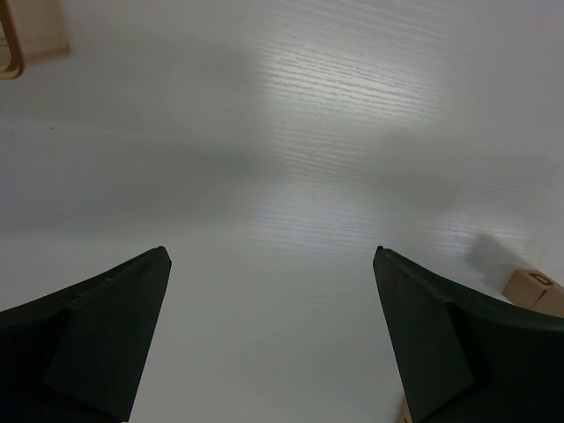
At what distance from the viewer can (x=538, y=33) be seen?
0.22m

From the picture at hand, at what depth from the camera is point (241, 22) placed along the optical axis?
0.591 ft

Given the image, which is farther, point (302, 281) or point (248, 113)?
point (302, 281)

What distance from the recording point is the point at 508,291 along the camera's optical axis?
0.32 m

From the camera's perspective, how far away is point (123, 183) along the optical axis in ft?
0.67

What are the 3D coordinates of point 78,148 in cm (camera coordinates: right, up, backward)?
(-11.5, 3.5, -19.1)

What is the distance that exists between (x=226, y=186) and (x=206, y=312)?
103 mm

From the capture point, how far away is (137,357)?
0.12 m

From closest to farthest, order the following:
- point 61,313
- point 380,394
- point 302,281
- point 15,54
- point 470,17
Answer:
point 61,313, point 15,54, point 470,17, point 302,281, point 380,394

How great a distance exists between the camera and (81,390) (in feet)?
0.28

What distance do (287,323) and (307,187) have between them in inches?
4.73

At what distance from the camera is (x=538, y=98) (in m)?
0.24

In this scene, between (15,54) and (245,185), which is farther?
(245,185)

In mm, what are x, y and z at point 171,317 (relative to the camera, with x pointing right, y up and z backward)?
(-84, -78, -255)

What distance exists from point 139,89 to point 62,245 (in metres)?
0.11

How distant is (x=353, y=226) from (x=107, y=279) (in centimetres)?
18.3

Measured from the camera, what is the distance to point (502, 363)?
62 mm
